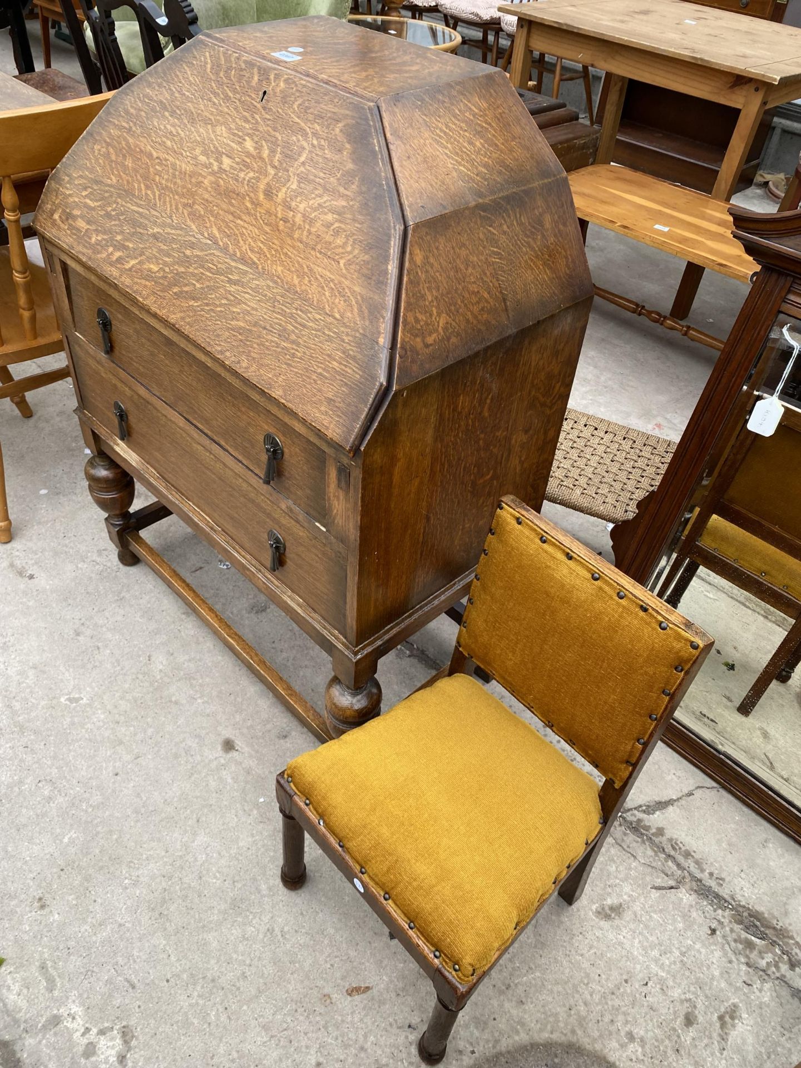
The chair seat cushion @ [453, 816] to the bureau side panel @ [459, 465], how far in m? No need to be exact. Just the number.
0.4
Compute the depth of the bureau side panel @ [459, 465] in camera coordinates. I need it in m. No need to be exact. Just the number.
1.4
